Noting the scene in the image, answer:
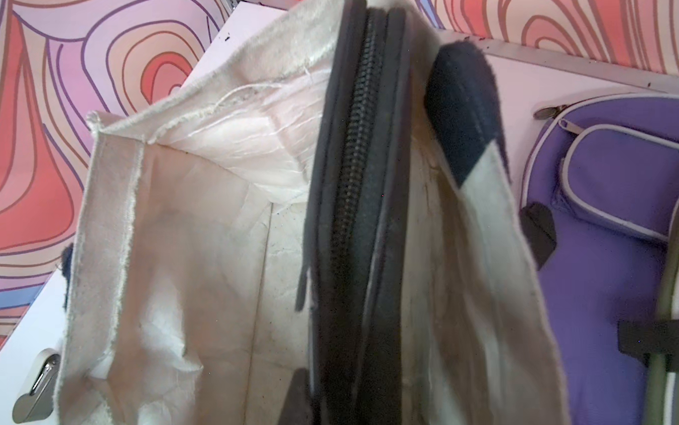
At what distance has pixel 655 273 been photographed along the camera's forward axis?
10.76 inches

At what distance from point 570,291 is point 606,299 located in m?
0.02

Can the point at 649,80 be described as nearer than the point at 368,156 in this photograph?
No

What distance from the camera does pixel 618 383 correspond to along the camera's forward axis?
0.842 feet

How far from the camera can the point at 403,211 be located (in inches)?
3.71

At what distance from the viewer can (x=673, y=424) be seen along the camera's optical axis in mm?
235

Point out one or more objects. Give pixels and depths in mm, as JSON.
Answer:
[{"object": "purple case", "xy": [604, 216], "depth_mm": 288}]

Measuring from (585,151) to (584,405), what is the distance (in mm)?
187

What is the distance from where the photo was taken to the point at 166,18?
49.6cm

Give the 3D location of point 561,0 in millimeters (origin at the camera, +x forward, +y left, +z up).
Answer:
(349, -220, 199)

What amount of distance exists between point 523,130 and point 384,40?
30.6 cm

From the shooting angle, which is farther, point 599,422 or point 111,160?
point 599,422

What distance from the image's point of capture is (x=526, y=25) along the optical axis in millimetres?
386

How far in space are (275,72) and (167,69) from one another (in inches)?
19.09

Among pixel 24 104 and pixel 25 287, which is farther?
pixel 25 287

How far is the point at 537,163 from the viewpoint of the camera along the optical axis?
320 mm

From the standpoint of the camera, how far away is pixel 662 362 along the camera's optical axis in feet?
0.80

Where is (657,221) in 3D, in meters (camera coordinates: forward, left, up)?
(0.279, -0.240, -0.006)
